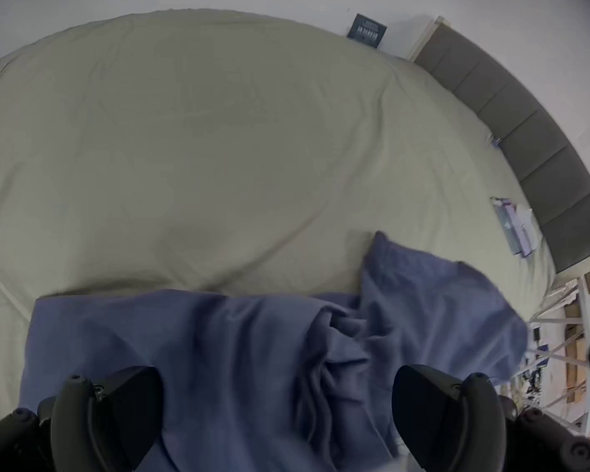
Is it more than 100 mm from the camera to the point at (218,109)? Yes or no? Yes
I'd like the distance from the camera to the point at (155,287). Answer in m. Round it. 0.15
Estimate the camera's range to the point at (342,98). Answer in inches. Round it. 18
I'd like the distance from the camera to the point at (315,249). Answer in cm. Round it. 23
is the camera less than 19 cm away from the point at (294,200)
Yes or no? No
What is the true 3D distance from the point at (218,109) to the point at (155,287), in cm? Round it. 24
